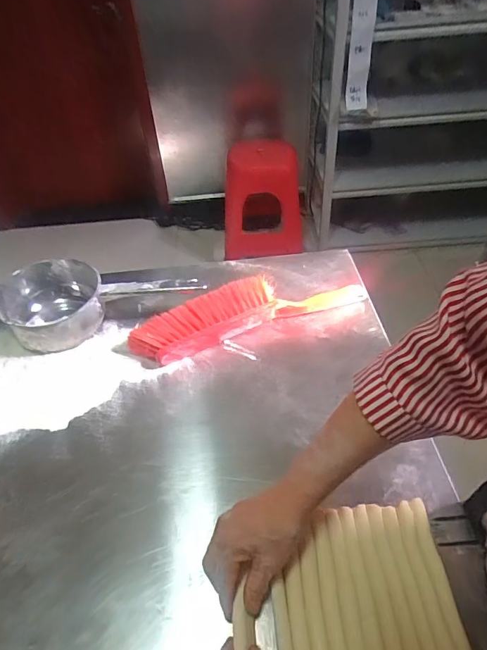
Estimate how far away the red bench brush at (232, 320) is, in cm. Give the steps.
Opposite edges: (136, 356), (356, 285)
True size across the line of sight ≈ 38.1 cm
Apparent size = √((356 - 136)² + (356 - 285)²) = 231 px
Focal length ≈ 430 px
Depth = focal length × true size / apparent size = 430 × 38.1 / 231 = 70.9 cm
